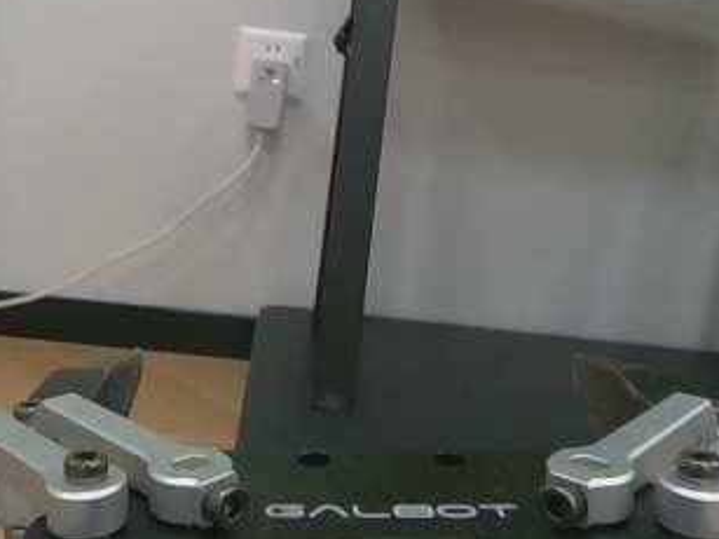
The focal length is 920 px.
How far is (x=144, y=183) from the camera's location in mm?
1176

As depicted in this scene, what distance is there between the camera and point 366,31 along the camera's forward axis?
0.884 metres

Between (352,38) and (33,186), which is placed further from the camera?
(33,186)

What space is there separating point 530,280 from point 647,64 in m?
0.324

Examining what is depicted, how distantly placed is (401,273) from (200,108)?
345 mm

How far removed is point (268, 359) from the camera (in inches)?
40.49

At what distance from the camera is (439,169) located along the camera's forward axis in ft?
3.966

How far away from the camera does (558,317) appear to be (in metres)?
1.282

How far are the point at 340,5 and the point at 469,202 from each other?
1.019 ft

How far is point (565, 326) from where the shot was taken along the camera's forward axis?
1.286 meters

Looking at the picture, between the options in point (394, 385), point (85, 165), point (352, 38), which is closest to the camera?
point (352, 38)

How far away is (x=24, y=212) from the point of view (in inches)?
46.13

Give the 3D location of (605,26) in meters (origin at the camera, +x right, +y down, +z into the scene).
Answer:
(0.318, -0.314, 1.174)

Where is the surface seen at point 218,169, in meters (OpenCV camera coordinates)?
(-0.183, -0.129, 1.180)

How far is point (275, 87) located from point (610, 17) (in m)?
0.443

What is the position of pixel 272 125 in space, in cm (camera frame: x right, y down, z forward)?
(-10.9, -18.0, 113.3)

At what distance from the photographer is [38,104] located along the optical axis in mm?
1134

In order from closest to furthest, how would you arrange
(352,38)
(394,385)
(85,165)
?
(352,38), (394,385), (85,165)

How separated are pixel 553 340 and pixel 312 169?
38.1 centimetres

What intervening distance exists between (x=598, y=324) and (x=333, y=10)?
1.839ft

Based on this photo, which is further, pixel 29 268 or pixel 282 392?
pixel 29 268

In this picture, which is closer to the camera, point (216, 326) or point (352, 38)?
point (352, 38)

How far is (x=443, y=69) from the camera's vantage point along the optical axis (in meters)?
1.171
